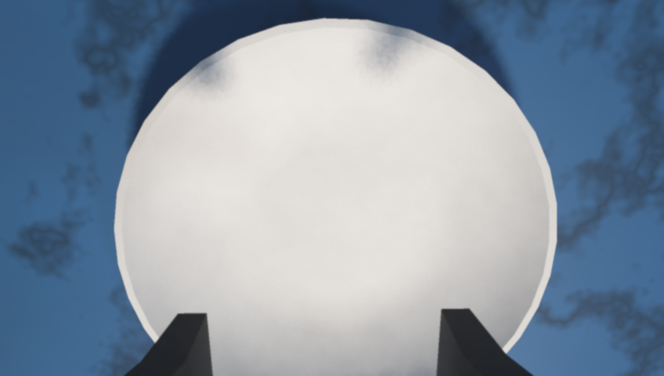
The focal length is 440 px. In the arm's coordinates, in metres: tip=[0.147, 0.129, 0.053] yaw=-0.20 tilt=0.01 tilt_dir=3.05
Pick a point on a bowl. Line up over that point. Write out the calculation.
Bowl: at (335, 203)
Spot straight below the gripper: (326, 202)
Offset right in the image ~ 0.004 m
Offset up in the image ~ -0.001 m
Image right, in the arm's axes = (cos(yaw), sin(yaw)) = (cos(-0.20), sin(-0.20)) = (0.980, -0.199)
Image up, in the arm's axes = (-sin(yaw), cos(yaw)) = (0.199, 0.980)
Move = offset right * image right + offset up * image up = 0.004 * (0.980, -0.199) + (-0.001) * (0.199, 0.980) = (0.004, -0.002) m
Goal = tip + move = (0.147, 0.129) + (0.004, -0.002) = (0.151, 0.127) m
Length of the move = sqrt(0.004**2 + (-0.002)**2) = 0.004 m
Lined up before moving (within 0.02 m)? 0.004 < 0.02, so yes
